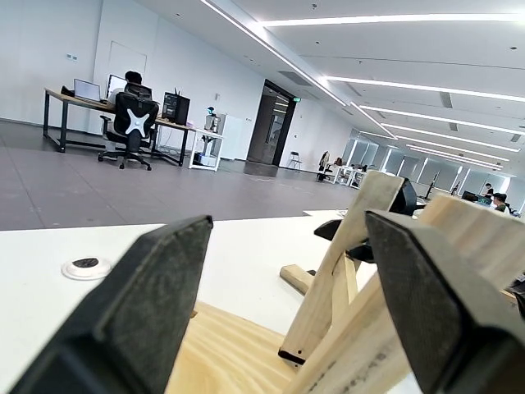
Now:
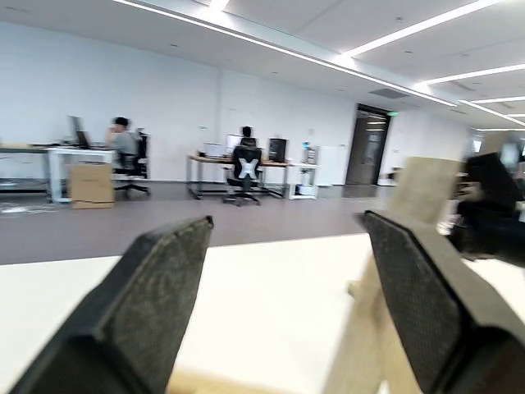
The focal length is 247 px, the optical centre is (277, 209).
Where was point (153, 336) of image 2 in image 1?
on the gripper
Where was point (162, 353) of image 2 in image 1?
on the gripper
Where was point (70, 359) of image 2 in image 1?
on the gripper
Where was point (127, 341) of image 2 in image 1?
on the gripper
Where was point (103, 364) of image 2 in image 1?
on the gripper
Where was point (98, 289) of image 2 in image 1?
on the gripper
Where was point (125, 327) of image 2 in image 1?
on the gripper
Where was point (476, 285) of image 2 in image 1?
on the gripper
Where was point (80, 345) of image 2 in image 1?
on the gripper
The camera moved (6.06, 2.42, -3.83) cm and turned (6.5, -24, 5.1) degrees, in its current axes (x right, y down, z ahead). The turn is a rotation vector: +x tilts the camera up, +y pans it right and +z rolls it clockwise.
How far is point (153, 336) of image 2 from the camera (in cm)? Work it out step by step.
In image 1: it moves with the camera, so can't triangulate
Depth by eye ≈ 5.9 cm
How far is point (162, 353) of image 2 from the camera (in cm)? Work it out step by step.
In image 1: it moves with the camera, so can't triangulate
Depth by eye ≈ 6.2 cm
